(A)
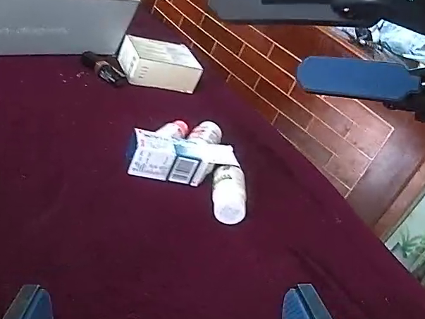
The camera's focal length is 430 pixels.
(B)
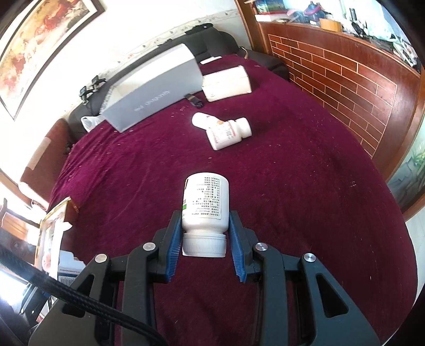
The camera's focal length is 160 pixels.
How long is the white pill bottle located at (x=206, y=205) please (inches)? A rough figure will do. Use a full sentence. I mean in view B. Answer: End to end, the white pill bottle located at (x=206, y=205) spans about 2 in.
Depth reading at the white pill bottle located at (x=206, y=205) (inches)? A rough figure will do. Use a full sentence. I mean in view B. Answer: In camera coordinates, the white pill bottle located at (x=206, y=205) has a depth of 4 in.
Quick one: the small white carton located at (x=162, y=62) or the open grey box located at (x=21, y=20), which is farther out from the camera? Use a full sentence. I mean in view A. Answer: Comparing the small white carton located at (x=162, y=62) and the open grey box located at (x=21, y=20), the more distant object is the small white carton.
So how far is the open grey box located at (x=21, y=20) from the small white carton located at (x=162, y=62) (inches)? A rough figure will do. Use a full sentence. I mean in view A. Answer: The segment joining the open grey box located at (x=21, y=20) and the small white carton located at (x=162, y=62) has a length of 8 in.
